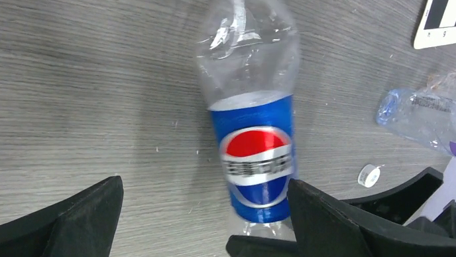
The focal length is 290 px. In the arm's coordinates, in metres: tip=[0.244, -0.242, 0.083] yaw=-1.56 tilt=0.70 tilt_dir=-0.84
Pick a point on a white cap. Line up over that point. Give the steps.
White cap: at (369, 174)
Spot straight below the gripper: (151, 140)
Gap right in the image ≈ 0.290 m
Gap up in the image ≈ -0.108 m
Image right, in the arm's axes = (cos(yaw), sin(yaw)) = (cos(-1.56), sin(-1.56)) = (0.011, -1.000)
Image up, in the arm's axes = (-sin(yaw), cos(yaw)) = (1.000, 0.011)
Move = gap right · image right + gap up · image up = 0.290 · (0.011, -1.000) + (-0.108) · (1.000, 0.011) = (-0.105, -0.291) m
Goal = tip + move = (0.244, -0.242) + (-0.105, -0.291) = (0.139, -0.533) m
Distance to move = √((-0.105)² + (-0.291)²) = 0.309 m
Lined up already (within 0.02 m)? 0.309 ≥ 0.02, so no
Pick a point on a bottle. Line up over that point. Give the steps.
Bottle: at (443, 123)
Spot straight below the gripper: (151, 140)
Gap right in the image ≈ 0.288 m
Gap up in the image ≈ -0.018 m, ignoring height (the point only appears above the landing spot because of the viewpoint)
Image right, in the arm's axes = (cos(yaw), sin(yaw)) = (cos(-1.56), sin(-1.56)) = (0.011, -1.000)
Image up, in the arm's axes = (-sin(yaw), cos(yaw)) = (1.000, 0.011)
Move = gap right · image right + gap up · image up = 0.288 · (0.011, -1.000) + (-0.018) · (1.000, 0.011) = (-0.015, -0.288) m
Goal = tip + move = (0.244, -0.242) + (-0.015, -0.288) = (0.229, -0.530) m
Distance to move = √((-0.015)² + (-0.288)²) = 0.288 m
Lined up already (within 0.02 m)? 0.288 ≥ 0.02, so no
